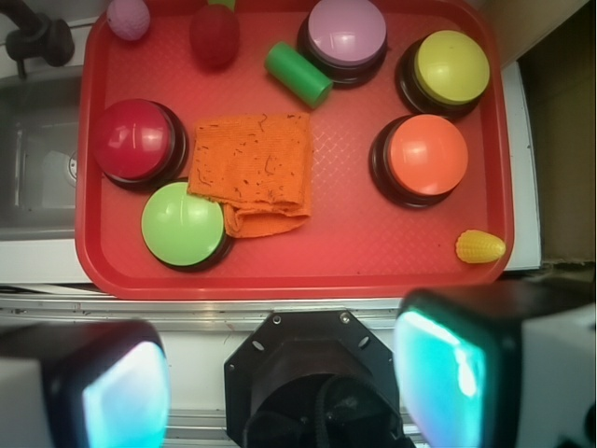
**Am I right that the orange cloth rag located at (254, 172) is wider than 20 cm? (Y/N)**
N.

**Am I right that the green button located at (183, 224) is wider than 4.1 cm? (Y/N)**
Y.

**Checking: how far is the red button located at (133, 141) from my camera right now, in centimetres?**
It's about 25.6 cm away.

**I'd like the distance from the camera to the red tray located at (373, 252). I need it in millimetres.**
The red tray located at (373, 252) sits about 291 mm away.

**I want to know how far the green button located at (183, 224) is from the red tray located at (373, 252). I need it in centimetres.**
roughly 17.4 cm

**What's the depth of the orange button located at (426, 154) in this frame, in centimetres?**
Close to 26.2 cm.

